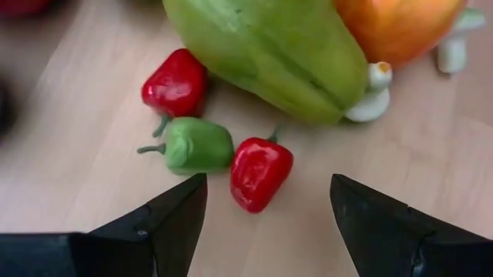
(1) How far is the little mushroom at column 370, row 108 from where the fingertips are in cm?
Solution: 6.7
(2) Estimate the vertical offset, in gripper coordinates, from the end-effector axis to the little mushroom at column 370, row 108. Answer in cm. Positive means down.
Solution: -2.7
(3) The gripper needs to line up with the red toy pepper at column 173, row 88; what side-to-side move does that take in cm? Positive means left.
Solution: 4.7
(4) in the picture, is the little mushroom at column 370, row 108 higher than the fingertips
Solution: yes
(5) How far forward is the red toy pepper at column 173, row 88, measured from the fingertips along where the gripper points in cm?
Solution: 2.5
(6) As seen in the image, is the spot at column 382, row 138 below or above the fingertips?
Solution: above
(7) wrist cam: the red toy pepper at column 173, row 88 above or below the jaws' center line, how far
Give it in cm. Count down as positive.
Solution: -3.8
